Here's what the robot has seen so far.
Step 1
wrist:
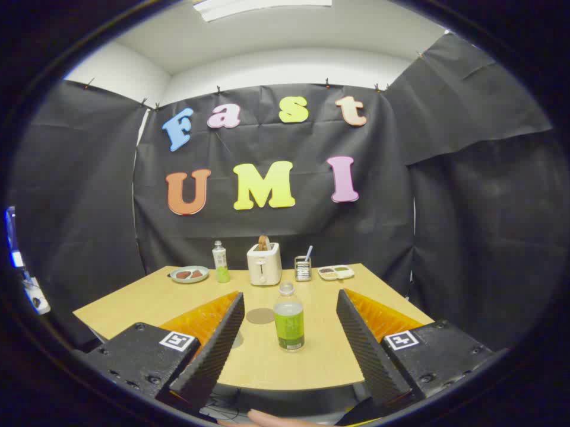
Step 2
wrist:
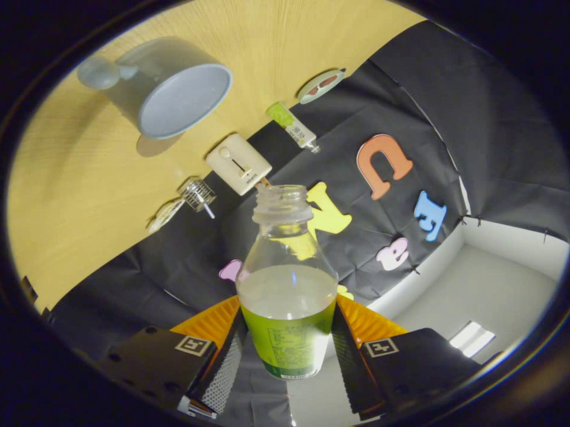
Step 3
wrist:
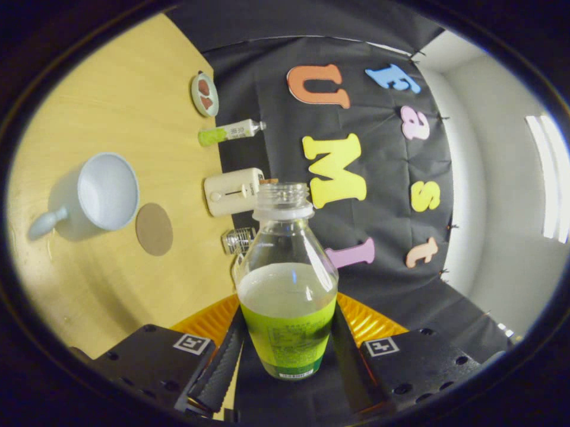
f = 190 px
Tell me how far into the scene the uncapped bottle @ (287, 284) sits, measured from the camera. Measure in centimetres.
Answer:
9.4
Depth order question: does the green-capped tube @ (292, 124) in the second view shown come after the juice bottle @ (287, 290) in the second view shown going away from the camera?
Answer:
Yes.
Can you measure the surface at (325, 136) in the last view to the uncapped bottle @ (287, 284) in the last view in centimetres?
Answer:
81.4
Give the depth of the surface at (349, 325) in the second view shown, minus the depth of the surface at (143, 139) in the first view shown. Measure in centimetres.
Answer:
-101.9
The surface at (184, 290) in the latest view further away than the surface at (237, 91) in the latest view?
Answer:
No.
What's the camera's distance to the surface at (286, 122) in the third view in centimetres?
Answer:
73.0
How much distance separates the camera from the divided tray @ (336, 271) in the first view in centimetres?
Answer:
79.8
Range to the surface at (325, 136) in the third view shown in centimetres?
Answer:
76.1
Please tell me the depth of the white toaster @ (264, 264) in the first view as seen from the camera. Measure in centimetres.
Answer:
72.7
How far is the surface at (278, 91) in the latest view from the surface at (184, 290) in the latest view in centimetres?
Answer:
90.4
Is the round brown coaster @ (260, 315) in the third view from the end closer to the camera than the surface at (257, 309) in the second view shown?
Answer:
No.
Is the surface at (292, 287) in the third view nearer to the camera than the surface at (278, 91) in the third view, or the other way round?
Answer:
surface at (292, 287) in the third view
